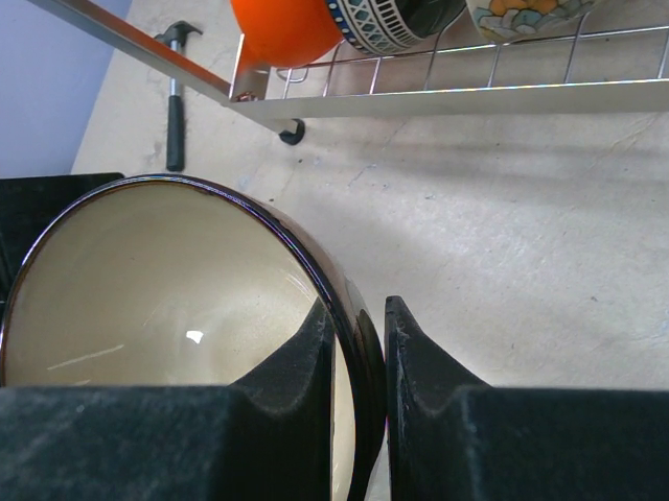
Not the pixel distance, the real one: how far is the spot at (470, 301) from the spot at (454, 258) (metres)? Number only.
0.029
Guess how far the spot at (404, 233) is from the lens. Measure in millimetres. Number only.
310
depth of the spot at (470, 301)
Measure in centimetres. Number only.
27.4
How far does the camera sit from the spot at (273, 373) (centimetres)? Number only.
8.5
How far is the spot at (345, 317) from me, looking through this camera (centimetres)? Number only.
11.7
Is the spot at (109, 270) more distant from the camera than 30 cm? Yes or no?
no
